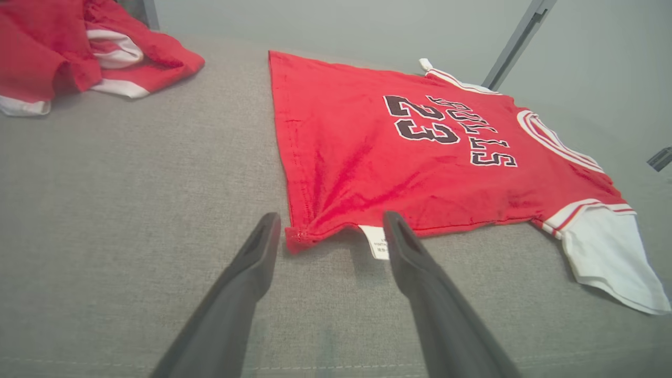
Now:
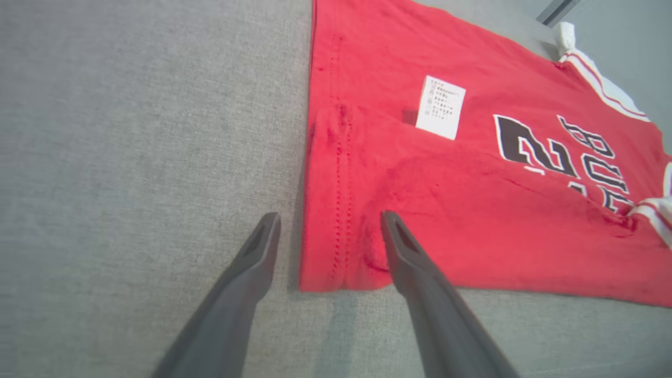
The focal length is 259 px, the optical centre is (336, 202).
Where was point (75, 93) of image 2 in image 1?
[136, 183]
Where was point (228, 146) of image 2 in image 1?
[229, 204]
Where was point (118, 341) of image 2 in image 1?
[159, 330]
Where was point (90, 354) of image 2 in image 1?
[140, 339]
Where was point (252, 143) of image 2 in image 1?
[245, 201]
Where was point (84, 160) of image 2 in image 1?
[142, 221]
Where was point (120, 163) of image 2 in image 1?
[163, 221]
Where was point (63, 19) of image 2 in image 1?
[127, 140]
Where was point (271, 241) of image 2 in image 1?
on the gripper
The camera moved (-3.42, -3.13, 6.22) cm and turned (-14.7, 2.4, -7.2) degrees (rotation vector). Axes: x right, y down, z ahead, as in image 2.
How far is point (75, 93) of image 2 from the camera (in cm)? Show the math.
Same point in image 1: (136, 183)
Lens distortion: too large to triangulate
Depth ≈ 11.3 cm
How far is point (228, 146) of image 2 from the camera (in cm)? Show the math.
Same point in image 1: (229, 204)
Lens distortion: small
With the camera's turn undone = (229, 204) rotated by (14.7, -2.4, 7.2) degrees = (217, 121)
Disparity in y = 121 − 146 = -25 px
Pixels from centre = 121 − 202 = -81 px
Depth = (focal length × move down − pixels from centre × move ahead) ÷ disparity = (259 × (-3.13) − (-81) × 6.22) ÷ (-25) = (-810.67 − (-503.82)) ÷ (-25) = -306.85 ÷ (-25) = 12.3 cm
